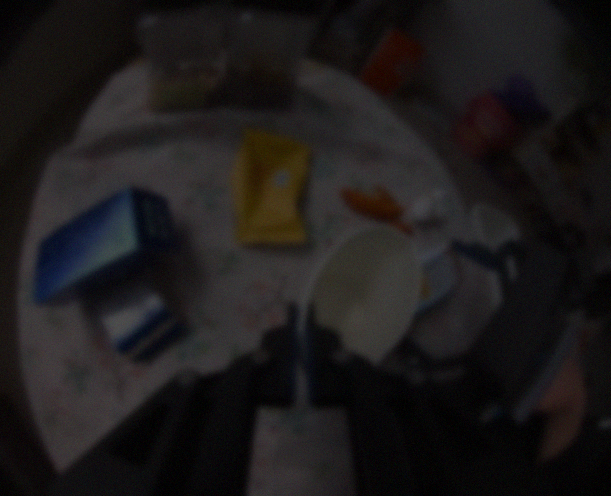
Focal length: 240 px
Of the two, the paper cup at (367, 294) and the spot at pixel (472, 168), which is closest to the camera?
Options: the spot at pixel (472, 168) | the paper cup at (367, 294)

the paper cup at (367, 294)

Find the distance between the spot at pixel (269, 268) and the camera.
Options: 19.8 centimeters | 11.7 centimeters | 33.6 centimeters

19.8 centimeters

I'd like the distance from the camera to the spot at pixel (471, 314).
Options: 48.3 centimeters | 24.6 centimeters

24.6 centimeters

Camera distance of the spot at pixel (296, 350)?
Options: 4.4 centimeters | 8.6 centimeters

8.6 centimeters

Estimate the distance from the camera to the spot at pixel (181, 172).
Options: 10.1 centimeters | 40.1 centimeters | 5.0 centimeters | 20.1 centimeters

20.1 centimeters

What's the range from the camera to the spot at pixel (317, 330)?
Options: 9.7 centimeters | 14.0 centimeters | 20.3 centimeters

9.7 centimeters

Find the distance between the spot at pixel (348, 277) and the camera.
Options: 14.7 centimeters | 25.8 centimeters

14.7 centimeters

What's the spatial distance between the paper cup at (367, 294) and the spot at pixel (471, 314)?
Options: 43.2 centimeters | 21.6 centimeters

21.6 centimeters

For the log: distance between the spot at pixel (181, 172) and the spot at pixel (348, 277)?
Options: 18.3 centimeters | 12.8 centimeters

18.3 centimeters

